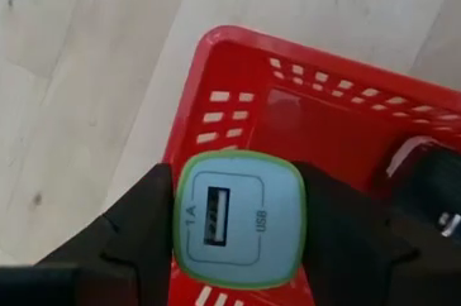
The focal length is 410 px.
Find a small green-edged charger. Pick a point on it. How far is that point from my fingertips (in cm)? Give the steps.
Where the fingertips would meet: at (230, 176), depth ≈ 11.0 cm
Small green-edged charger: at (239, 218), depth ≈ 8.9 cm
Forward = object depth - fingertip depth = 8.9 - 11.0 = -2.1 cm
Right of the fingertips ≈ 0.0 cm
Down from the fingertips ≈ 0.5 cm
Straight-line distance = √(forward² + right² + down²) = √((-2.1)² + 0.0² + 0.5²) = 2.2 cm
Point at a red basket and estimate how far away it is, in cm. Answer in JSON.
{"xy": [353, 114], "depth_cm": 15.5}
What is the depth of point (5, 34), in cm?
20.3
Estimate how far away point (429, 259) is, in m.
0.058
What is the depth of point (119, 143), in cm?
18.8
